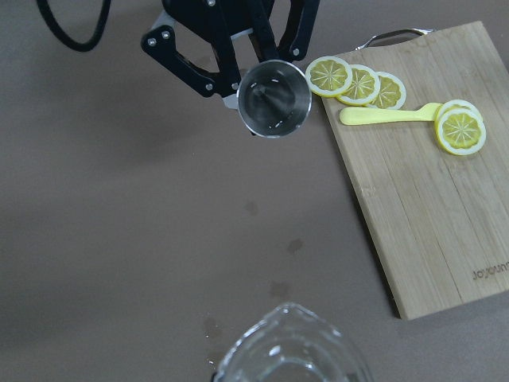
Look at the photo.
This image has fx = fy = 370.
Edge to edge, how wide is the shiny steel cup located at (273, 93), in cm? No need to be exact. Answer in a sentence.
The estimated width of the shiny steel cup located at (273, 93) is 5 centimeters.
